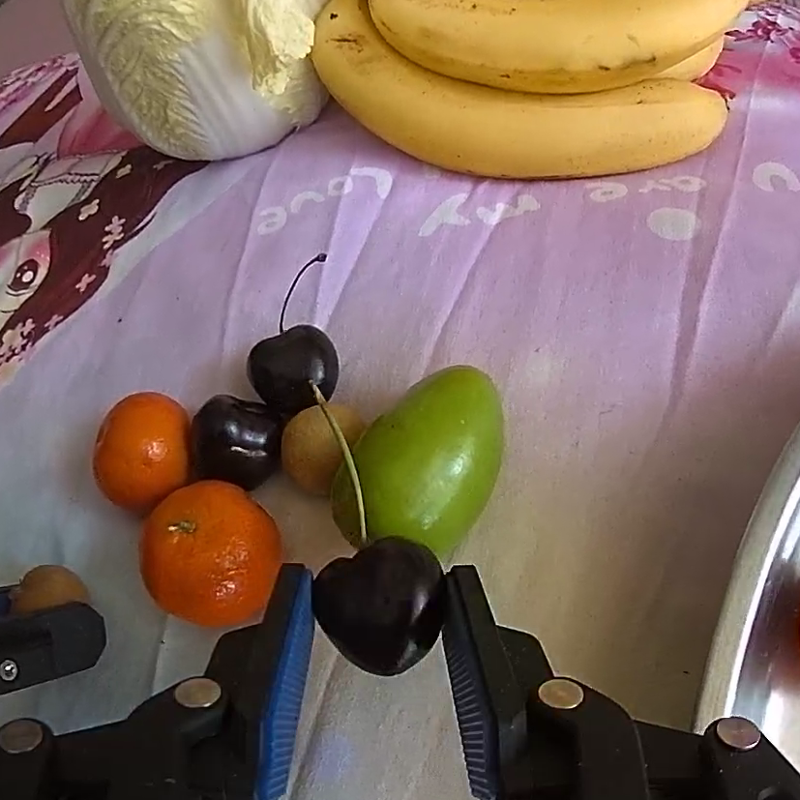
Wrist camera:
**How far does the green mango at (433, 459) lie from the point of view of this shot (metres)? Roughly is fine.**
About 0.14 metres from the camera.

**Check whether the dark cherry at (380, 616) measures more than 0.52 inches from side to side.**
yes

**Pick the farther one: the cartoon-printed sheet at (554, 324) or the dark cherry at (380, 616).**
Probably the cartoon-printed sheet.

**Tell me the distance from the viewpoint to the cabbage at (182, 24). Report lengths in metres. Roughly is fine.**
About 0.17 metres.

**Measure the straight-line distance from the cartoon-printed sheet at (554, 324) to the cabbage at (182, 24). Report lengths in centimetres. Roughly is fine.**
About 17 centimetres.

